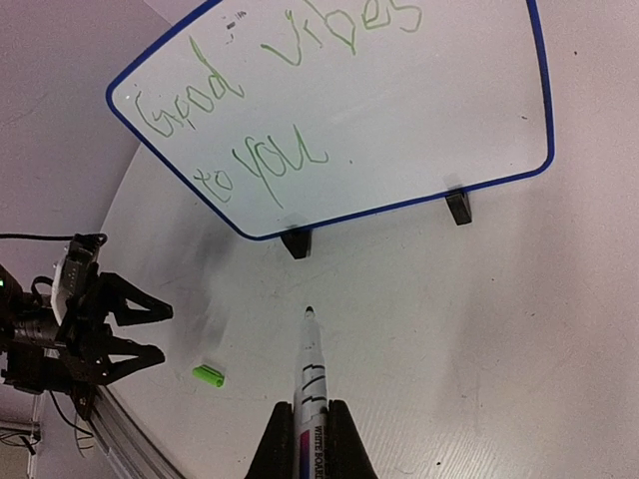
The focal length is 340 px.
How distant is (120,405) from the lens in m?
0.424

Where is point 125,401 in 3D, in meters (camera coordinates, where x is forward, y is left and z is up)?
(0.422, 0.278, -0.240)

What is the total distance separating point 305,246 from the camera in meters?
0.333

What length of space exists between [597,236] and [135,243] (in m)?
0.630

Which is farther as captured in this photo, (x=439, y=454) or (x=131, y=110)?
(x=131, y=110)

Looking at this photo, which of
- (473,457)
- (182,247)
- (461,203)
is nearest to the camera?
(473,457)

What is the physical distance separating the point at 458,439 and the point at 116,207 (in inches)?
28.65

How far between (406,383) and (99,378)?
281 millimetres

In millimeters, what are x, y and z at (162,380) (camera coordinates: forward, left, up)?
(393, 195, -182)

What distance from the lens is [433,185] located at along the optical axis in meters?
0.259

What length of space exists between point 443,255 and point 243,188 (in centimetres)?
18.0

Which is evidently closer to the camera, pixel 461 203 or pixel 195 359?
pixel 461 203

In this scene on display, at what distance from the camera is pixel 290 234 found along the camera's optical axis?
0.334 meters

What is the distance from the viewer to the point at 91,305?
10.95 inches

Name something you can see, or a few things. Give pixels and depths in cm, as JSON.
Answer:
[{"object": "marker", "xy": [311, 383], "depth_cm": 9.9}]

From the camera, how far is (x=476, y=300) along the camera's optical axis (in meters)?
0.239

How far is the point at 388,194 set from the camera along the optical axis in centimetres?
27.5

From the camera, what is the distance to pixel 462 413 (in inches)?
8.42
